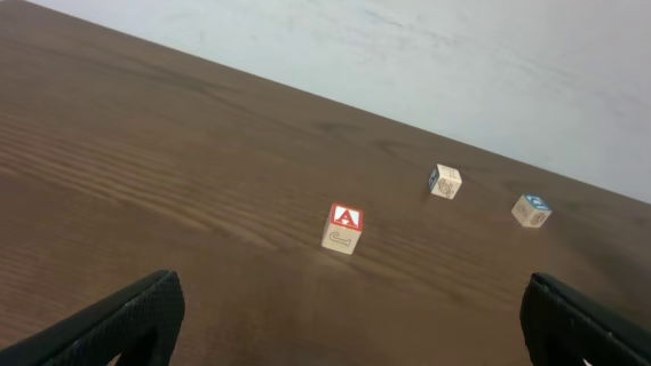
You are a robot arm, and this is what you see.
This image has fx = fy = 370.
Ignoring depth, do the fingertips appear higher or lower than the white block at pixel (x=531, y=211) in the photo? lower
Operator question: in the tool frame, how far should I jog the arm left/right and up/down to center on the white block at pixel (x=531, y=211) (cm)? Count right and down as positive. 22.7, 18.9
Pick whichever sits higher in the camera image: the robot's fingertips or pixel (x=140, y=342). the robot's fingertips
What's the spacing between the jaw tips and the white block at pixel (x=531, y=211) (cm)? 43.5
